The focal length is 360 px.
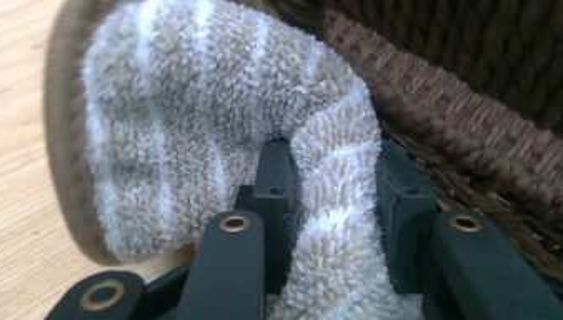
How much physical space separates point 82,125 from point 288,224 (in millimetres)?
59

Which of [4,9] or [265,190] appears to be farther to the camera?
[4,9]

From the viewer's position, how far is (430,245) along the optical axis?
75 mm

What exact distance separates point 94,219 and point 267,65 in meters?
0.062

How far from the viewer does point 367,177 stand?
0.296 feet

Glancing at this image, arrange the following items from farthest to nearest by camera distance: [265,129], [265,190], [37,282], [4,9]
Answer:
[4,9] > [37,282] > [265,129] > [265,190]

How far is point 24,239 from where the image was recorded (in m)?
0.159

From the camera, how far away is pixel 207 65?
0.093 metres

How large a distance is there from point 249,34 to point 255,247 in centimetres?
5.7

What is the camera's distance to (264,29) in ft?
0.315

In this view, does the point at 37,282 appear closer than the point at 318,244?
No

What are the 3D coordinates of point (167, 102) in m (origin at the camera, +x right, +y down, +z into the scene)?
(-0.030, -0.015, 0.096)

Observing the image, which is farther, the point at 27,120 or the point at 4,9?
the point at 4,9

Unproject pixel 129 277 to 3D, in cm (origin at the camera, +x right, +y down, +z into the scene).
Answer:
(-2.7, 2.1, 6.5)

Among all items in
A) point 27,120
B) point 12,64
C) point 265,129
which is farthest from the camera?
point 12,64

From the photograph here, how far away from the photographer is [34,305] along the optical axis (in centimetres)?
14.5

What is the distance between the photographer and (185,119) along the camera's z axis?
10.0 cm

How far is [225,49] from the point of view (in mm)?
93

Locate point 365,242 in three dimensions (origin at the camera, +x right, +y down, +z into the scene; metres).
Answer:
(0.019, 0.019, 0.082)

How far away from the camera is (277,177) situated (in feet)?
0.276

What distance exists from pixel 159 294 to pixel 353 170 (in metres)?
0.051

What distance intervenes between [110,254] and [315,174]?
0.064 meters

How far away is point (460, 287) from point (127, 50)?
8.9cm
